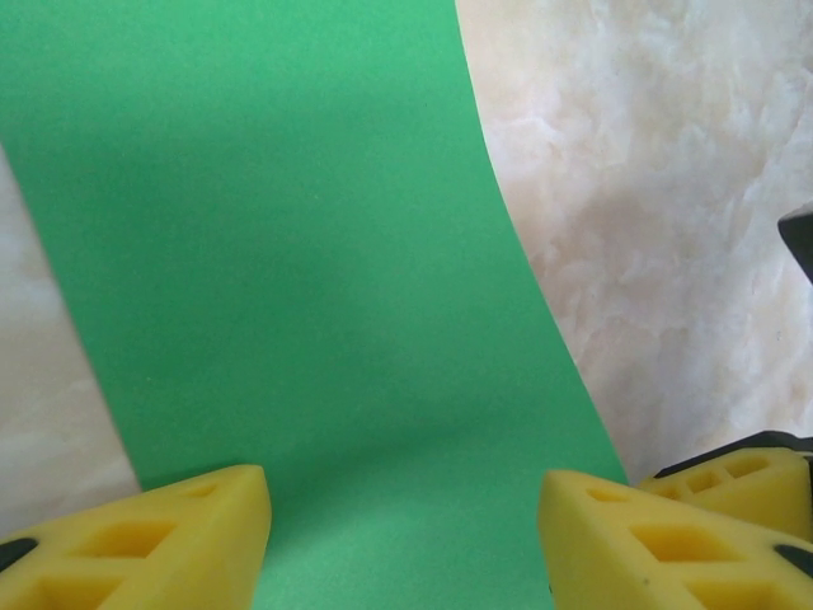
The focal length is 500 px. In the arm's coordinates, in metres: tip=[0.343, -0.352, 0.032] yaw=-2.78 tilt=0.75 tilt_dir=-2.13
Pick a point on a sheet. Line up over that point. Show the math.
Sheet: at (291, 256)
Spot straight below the gripper: (363, 470)
Offset right in the picture ≈ -0.016 m
Offset up in the picture ≈ 0.043 m
Picture right, in the arm's axes = (cos(yaw), sin(yaw)) = (cos(-2.78), sin(-2.78)) = (-0.935, -0.354)
Picture up, in the arm's axes = (-sin(yaw), cos(yaw)) = (0.354, -0.935)
Move = offset right · picture right + offset up · picture up = -0.016 · (-0.935, -0.354) + 0.043 · (0.354, -0.935) = (0.030, -0.035) m
Target = tip + move = (0.343, -0.352) + (0.030, -0.035) = (0.373, -0.387) m
Length of the move = √(0.030² + (-0.035)²) = 0.046 m
Already lined up (within 0.02 m)? 0.046 ≥ 0.02, so no
